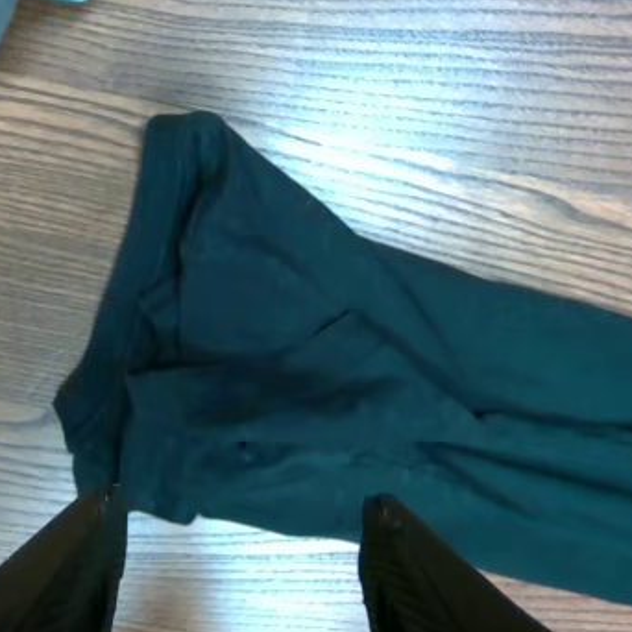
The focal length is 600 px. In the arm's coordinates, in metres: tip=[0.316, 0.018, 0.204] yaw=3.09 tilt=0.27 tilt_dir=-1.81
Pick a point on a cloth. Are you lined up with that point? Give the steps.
Cloth: at (313, 372)
Going straight down, the gripper lands at: (224, 294)
Gap right in the image ≈ 0.044 m
Gap up in the image ≈ -0.040 m
Image right, in the arm's axes = (cos(yaw), sin(yaw)) = (cos(3.09), sin(3.09)) = (-0.999, 0.052)
Image up, in the arm's axes = (-sin(yaw), cos(yaw)) = (-0.052, -0.999)
Move = gap right × image right + gap up × image up = 0.044 × (-0.999, 0.052) + (-0.040) × (-0.052, -0.999) = (-0.042, 0.042) m
Goal = tip + move = (0.316, 0.018) + (-0.042, 0.042) = (0.274, 0.060) m
Length of the move = √((-0.042)² + 0.042²) = 0.059 m
Lined up (within 0.02 m)? 0.059 ≥ 0.02, so no
